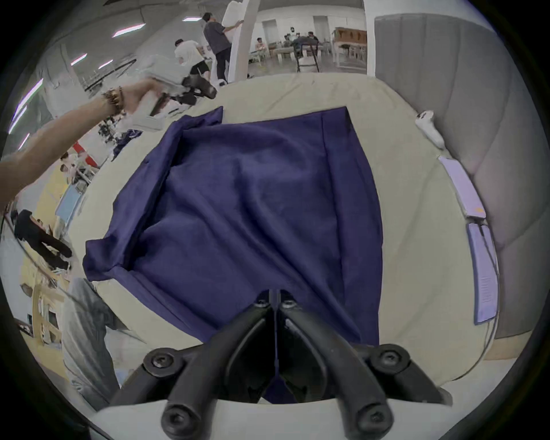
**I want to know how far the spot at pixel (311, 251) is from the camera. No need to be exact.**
17 cm

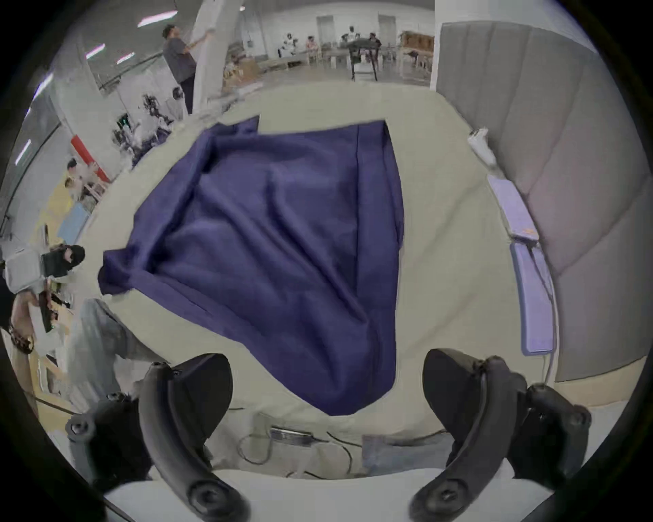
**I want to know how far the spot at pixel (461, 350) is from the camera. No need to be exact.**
16 cm

